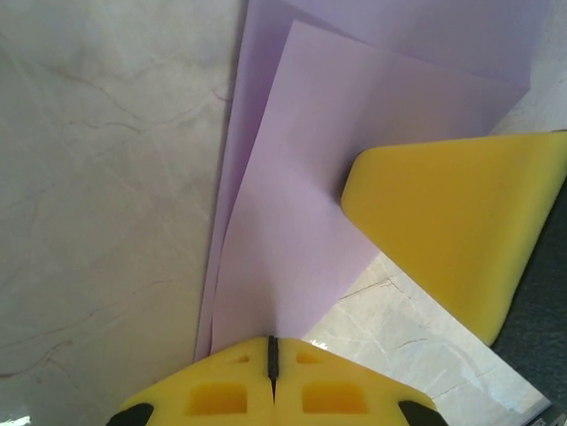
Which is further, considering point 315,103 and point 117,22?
point 315,103

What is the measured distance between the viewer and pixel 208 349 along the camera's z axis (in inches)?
3.26

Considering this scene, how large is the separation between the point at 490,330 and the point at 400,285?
0.061 meters

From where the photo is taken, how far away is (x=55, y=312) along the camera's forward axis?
0.060m

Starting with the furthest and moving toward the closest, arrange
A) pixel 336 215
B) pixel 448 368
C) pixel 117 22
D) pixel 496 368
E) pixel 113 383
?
pixel 496 368
pixel 448 368
pixel 336 215
pixel 113 383
pixel 117 22

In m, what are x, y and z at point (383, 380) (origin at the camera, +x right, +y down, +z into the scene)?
(0.018, 0.030, 0.070)

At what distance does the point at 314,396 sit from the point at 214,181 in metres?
0.044

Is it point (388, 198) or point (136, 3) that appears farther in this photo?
point (388, 198)

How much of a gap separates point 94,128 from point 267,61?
3.1cm

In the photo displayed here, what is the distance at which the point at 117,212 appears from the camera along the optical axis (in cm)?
6.1

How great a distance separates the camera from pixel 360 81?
0.081 meters

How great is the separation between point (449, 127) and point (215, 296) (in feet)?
0.251

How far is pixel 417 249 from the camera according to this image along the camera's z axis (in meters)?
0.070

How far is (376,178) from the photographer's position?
80 millimetres

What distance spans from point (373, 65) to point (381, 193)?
27 millimetres

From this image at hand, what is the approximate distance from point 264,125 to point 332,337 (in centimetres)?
6.6

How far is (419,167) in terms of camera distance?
2.84 inches

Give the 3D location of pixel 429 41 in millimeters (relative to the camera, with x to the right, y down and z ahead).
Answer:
(34, -40, 90)

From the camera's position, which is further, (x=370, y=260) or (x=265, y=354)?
(x=370, y=260)

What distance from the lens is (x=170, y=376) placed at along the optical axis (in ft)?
0.234

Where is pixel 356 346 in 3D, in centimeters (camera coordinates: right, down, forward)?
(2.2, 4.1, 11.9)

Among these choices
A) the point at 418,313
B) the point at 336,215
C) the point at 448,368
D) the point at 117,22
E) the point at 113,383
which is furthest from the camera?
the point at 448,368

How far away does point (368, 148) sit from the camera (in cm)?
9.0
